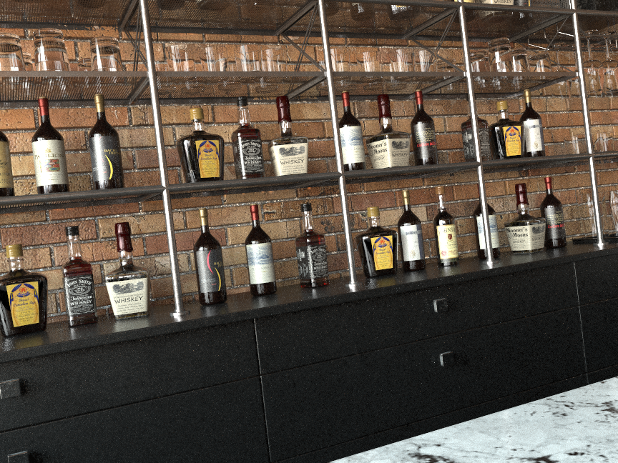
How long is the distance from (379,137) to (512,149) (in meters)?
0.61

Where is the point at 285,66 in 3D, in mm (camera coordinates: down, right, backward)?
(-534, -77, -2045)

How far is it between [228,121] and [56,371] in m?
1.08

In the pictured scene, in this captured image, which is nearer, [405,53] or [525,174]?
[405,53]

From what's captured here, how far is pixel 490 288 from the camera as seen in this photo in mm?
2096

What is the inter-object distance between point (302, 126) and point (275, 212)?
344mm

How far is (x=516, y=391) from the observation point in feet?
6.97

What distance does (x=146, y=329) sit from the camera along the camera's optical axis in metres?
1.58

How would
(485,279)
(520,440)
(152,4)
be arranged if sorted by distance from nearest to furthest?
(520,440), (152,4), (485,279)

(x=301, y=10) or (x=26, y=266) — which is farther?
(x=301, y=10)

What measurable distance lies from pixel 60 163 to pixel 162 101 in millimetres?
466

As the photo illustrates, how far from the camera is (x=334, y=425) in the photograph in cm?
183

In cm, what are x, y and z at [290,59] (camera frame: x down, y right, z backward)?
(-64, -7, -235)

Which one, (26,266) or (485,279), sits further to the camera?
(485,279)

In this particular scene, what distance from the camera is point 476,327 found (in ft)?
6.83

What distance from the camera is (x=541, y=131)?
2.58 meters

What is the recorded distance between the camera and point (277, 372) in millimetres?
1761

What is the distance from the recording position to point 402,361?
6.35 feet

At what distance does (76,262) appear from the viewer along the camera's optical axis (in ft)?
5.87

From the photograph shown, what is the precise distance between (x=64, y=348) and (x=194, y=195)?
811 millimetres

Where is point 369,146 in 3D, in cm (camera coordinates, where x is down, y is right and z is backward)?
(-31, 22, -227)

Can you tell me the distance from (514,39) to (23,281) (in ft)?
7.28

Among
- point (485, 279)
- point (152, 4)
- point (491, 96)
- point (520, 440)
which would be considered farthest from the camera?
point (491, 96)
